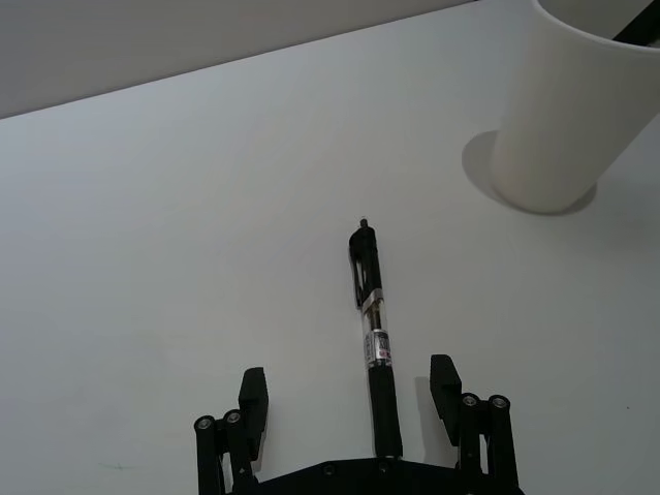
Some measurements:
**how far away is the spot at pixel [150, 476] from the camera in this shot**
Around 6.5 inches.

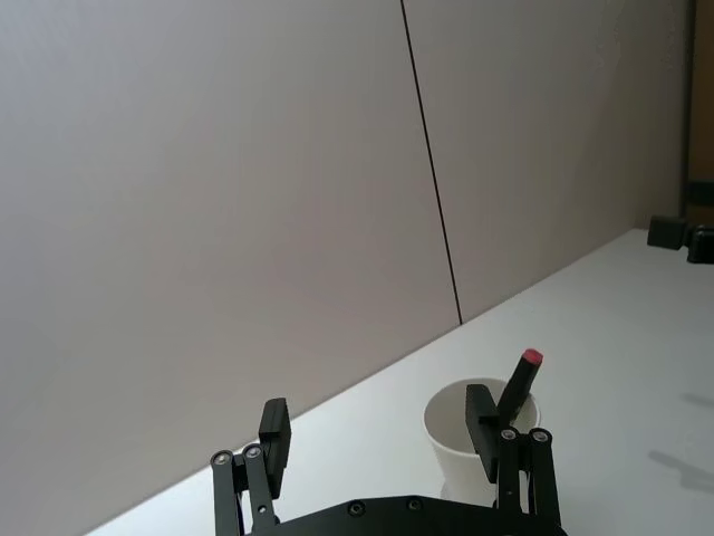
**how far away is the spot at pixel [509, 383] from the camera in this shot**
Around 12.9 inches.

